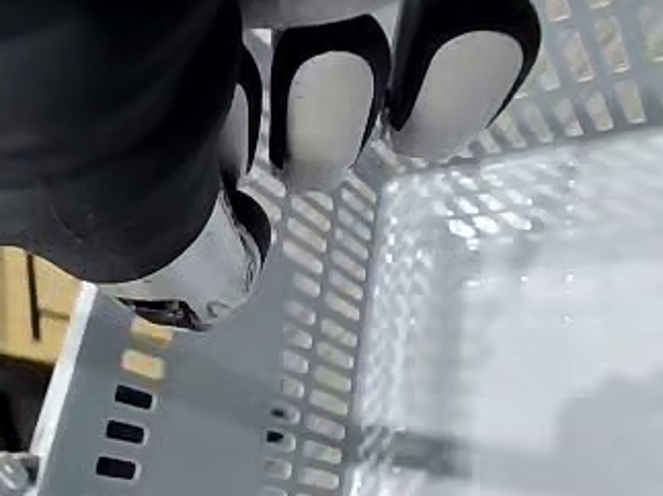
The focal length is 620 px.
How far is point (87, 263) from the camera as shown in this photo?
0.082 meters

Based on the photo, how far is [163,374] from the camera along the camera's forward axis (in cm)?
24.1

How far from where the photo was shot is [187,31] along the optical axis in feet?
0.207

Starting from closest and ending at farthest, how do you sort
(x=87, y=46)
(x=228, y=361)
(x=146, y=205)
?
(x=87, y=46), (x=146, y=205), (x=228, y=361)

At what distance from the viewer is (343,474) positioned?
33.8 cm

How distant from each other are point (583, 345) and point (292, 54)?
0.271m

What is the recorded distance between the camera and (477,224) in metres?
0.368

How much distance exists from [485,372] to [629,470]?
7.1 centimetres

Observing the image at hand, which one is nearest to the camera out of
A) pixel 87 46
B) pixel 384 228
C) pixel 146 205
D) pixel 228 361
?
pixel 87 46

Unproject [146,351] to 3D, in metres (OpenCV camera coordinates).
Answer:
(-0.072, 0.041, 0.235)

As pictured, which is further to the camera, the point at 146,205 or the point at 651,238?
the point at 651,238

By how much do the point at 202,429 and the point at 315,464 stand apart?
8.6cm

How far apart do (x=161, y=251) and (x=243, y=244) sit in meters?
0.022

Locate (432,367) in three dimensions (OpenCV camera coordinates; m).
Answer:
(0.051, 0.064, 0.347)

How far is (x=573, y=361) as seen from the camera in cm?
32.3

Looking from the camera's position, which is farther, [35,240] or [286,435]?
[286,435]

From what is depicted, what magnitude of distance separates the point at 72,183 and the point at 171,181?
1.2 cm

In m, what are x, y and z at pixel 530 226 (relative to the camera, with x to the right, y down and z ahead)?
(0.101, -0.011, 0.354)

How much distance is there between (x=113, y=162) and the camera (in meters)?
0.066

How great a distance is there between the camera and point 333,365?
1.127 ft

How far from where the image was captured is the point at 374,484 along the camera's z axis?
1.088 feet

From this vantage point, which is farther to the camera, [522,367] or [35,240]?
[522,367]

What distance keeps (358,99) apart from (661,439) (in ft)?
0.857
